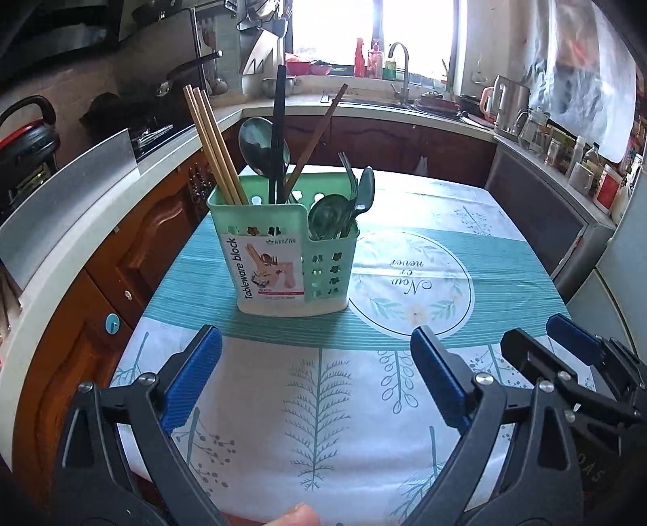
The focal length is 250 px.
Q1. please estimate depth for point column 441, row 172
(in mm) Roughly is fine.
A1. 1058

Q2. Compute the norm of the vector from point column 450, row 86 to the teal leaf-print tablecloth near column 323, row 404. (in mm) Roughly is fine.
A2. 1913

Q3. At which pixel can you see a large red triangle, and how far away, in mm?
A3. not in view

Q4. i need the depth for point column 447, row 123
(in mm) Roughly is fine.
A4. 908

